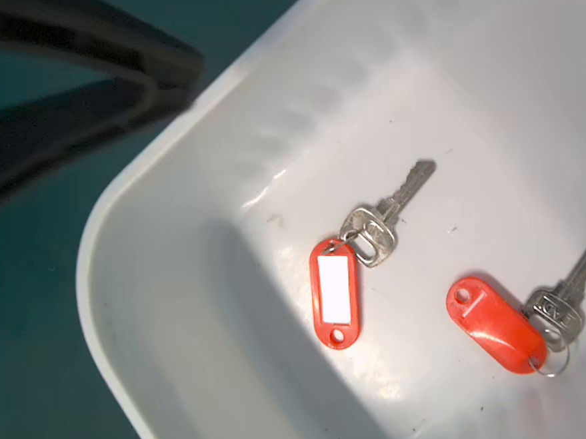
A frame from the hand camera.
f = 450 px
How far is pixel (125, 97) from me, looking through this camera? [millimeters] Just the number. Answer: 96
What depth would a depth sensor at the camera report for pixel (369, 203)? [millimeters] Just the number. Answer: 198
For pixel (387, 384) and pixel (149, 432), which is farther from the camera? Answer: pixel (387, 384)
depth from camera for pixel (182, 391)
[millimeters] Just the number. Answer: 183
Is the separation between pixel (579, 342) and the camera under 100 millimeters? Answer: no
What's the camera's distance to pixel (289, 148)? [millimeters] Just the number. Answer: 202
